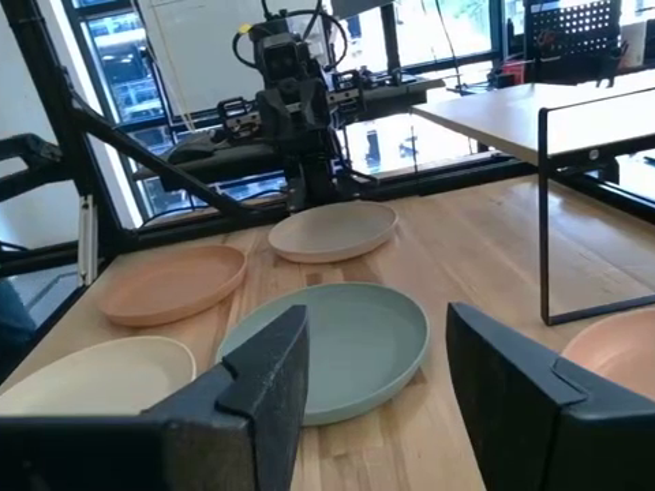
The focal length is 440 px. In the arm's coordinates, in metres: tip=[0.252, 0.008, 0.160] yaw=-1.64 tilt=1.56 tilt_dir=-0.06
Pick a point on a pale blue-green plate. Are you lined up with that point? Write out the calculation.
Pale blue-green plate: pixel (366, 321)
Spot straight below the gripper: below the picture
Error right in the picture ≈ -0.012 m
Error up in the picture ≈ 0.277 m
Picture right, in the arm's axes = (cos(yaw), sin(yaw)) = (cos(-1.64), sin(-1.64)) = (-0.069, -0.998)
Picture up, in the arm's axes = (-sin(yaw), cos(yaw)) = (0.998, -0.069)
Move = error right * picture right + error up * picture up = -0.012 * (-0.069, -0.998) + 0.277 * (0.998, -0.069) = (0.277, -0.007) m
Goal = tip + move = (0.252, 0.008) + (0.277, -0.007) = (0.529, 0.001) m
Length of the move = sqrt(0.277^2 + (-0.007)^2) = 0.277 m
Lined up (within 0.02 m)? 0.277 >= 0.02, so no
